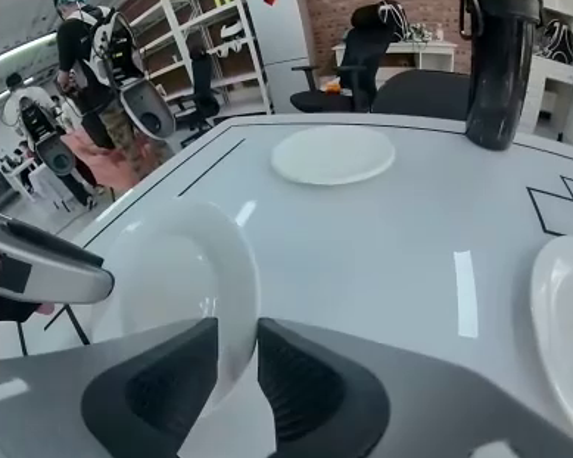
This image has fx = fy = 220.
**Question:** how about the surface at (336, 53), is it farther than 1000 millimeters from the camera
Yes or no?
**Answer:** Yes

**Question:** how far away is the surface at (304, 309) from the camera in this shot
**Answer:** 152 millimeters

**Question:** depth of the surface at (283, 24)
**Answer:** 1733 millimeters

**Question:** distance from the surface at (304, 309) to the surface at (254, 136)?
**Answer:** 318 millimeters

